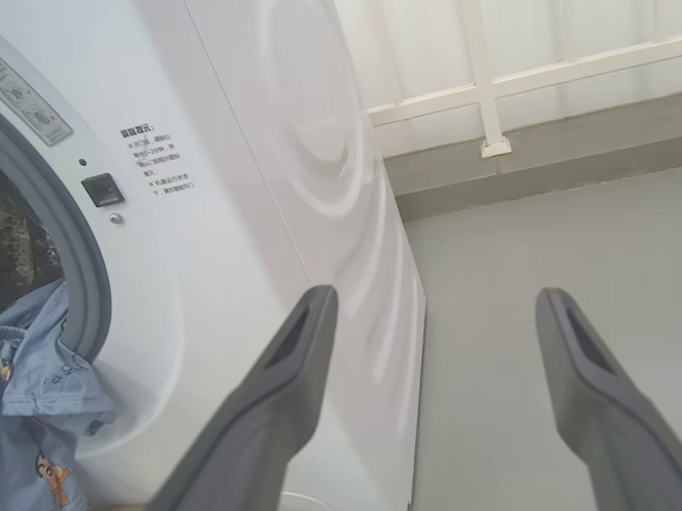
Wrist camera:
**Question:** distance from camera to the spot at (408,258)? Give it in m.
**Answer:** 0.809

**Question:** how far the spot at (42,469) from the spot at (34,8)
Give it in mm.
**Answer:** 402

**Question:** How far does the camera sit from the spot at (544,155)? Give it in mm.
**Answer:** 1108

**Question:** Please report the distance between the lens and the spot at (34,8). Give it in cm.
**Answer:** 30.2

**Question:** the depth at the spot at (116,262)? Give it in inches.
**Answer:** 16.3

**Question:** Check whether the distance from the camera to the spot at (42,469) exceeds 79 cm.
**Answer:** no

